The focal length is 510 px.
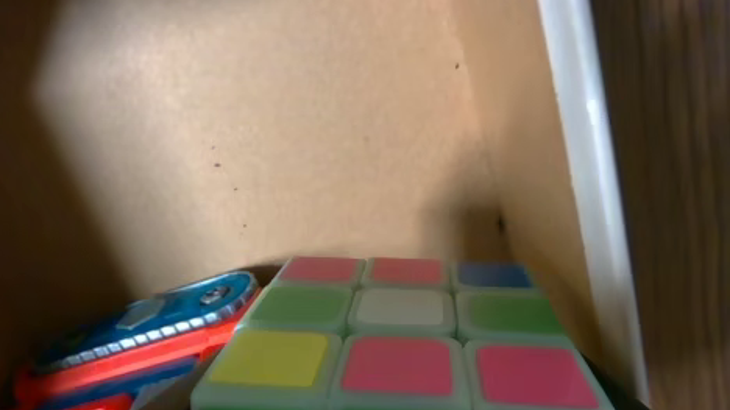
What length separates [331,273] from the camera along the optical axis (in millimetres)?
105

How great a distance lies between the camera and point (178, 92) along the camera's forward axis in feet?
0.56

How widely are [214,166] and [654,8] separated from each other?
0.510 ft

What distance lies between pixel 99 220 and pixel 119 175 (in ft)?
0.07

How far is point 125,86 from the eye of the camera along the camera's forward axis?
0.17 m

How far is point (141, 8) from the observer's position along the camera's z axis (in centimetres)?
16.2

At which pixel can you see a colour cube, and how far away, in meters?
(403, 370), 0.074 meters

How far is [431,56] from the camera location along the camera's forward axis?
0.537ft

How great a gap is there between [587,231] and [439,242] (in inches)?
4.13

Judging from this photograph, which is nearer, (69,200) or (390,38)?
(390,38)

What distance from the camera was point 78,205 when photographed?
0.606 feet

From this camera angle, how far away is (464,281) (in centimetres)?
10.2

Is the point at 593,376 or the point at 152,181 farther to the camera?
the point at 152,181

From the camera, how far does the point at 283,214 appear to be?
7.21 inches

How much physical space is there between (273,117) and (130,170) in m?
0.05

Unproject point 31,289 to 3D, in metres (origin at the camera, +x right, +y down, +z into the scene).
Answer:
(-0.125, 0.032, 0.197)

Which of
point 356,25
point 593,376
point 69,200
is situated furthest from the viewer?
point 69,200

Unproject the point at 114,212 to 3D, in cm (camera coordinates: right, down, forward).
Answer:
(-8.9, 0.3, 18.6)
